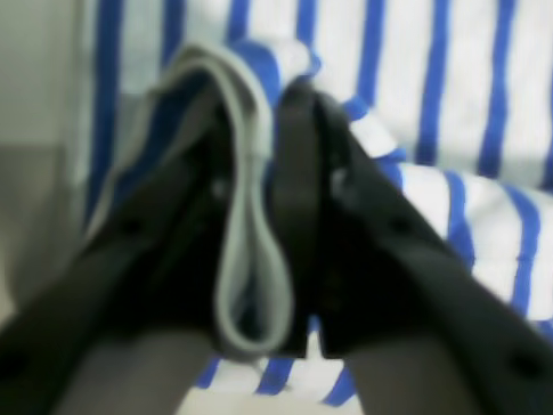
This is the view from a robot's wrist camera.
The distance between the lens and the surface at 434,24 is 15.5 cm.
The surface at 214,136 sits 10.2 cm from the camera.
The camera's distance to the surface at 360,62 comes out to 15.5 cm.
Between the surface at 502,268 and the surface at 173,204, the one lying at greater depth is the surface at 502,268.
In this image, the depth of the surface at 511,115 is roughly 16.2 cm.
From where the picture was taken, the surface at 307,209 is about 9.5 cm away.
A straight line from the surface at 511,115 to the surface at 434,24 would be 3.2 cm long.
